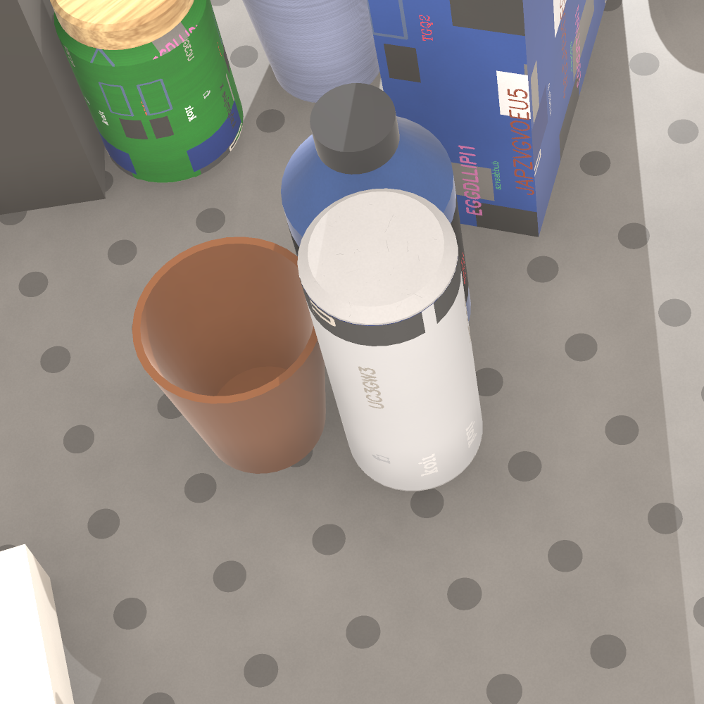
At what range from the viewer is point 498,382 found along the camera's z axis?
68.2 cm

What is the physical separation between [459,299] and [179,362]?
5.31 inches

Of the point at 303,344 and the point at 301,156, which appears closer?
the point at 301,156

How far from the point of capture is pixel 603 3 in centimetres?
76.5

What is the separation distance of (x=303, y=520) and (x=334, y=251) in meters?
0.142

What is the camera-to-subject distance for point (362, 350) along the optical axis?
0.568 meters

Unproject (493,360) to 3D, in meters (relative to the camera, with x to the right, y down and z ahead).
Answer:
(0.057, 0.004, 0.688)

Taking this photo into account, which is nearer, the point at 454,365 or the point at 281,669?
the point at 454,365

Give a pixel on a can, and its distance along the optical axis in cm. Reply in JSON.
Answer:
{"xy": [394, 335], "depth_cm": 55.8}

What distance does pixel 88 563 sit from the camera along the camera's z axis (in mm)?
666

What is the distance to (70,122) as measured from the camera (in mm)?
707

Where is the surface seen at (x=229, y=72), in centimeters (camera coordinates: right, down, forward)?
(-5.2, -11.9, 73.2)

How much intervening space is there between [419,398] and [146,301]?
0.360 feet

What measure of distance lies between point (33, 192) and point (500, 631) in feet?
0.927

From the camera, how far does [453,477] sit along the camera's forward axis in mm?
658

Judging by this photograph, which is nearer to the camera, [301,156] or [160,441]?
[301,156]

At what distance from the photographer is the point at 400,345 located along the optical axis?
0.564 meters

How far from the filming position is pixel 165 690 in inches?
25.05
